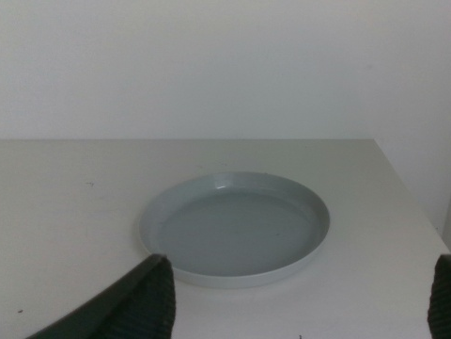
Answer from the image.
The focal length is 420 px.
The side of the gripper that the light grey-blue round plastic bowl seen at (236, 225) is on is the left.
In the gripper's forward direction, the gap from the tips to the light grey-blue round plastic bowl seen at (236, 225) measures 29.0 centimetres.
